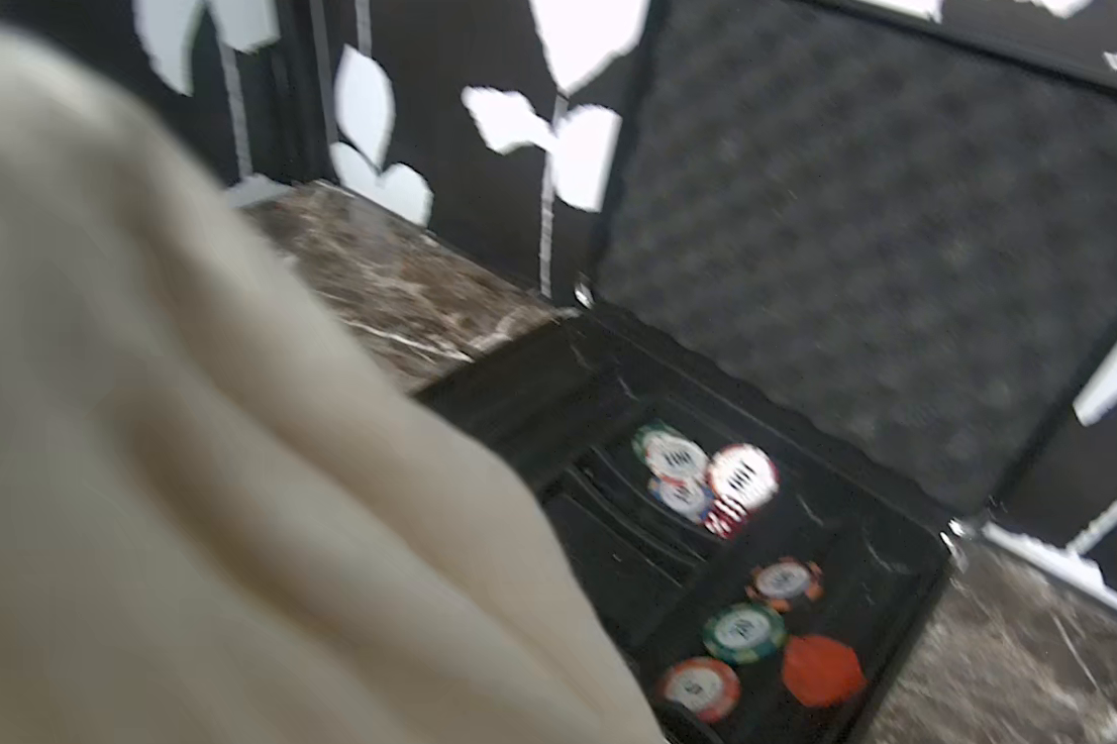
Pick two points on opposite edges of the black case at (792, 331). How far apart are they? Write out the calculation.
True size ≈ 29.3 cm
Opposite edges: (604, 205), (1012, 480)
Apparent size = √((1012 − 604)² + (480 − 205)²) = 492 px
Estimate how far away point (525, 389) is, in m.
0.454
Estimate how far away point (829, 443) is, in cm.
41.4
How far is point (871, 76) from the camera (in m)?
0.343
